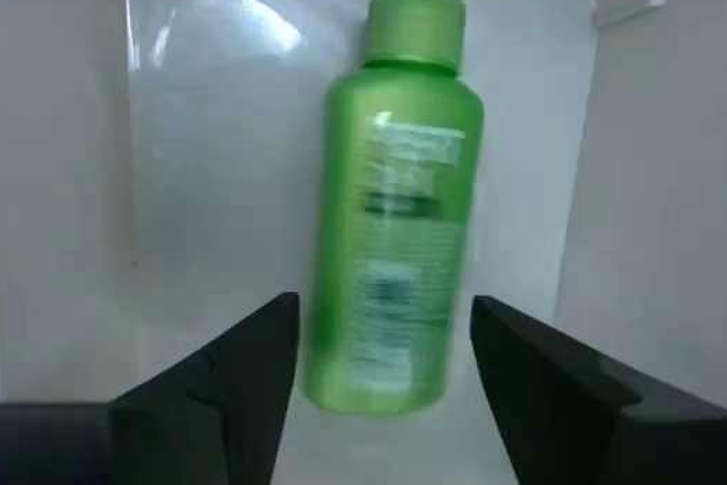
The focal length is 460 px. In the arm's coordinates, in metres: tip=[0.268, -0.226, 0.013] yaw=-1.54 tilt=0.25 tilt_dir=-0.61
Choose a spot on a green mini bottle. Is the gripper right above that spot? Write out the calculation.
Green mini bottle: pixel (400, 204)
Going straight down, the gripper lands at: (387, 312)
Offset right in the picture ≈ 0.001 m
Offset up in the picture ≈ 0.026 m
Picture right, in the arm's axes = (cos(yaw), sin(yaw)) = (cos(-1.54), sin(-1.54)) = (0.031, -1.000)
Picture up, in the arm's axes = (-sin(yaw), cos(yaw)) = (1.000, 0.031)
Move = offset right × picture right + offset up × picture up = 0.001 × (0.031, -1.000) + 0.026 × (1.000, 0.031) = (0.026, 0.000) m
Target = tip + move = (0.268, -0.226) + (0.026, 0.000) = (0.294, -0.226) m
Length of the move = √(0.026² + 0.000²) = 0.026 m
Lined up (within 0.02 m)? 0.026 ≥ 0.02, so no
